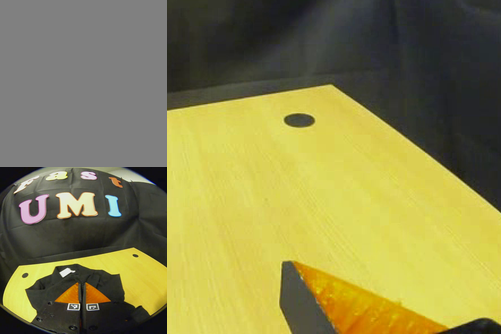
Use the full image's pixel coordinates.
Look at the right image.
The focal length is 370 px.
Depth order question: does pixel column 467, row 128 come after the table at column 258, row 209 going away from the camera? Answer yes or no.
yes

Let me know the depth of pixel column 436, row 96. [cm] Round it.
around 99 cm

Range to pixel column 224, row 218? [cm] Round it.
around 40 cm

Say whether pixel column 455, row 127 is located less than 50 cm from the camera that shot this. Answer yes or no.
no

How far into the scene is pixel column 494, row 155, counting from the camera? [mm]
around 888 mm

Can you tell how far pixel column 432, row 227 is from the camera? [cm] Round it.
around 42 cm

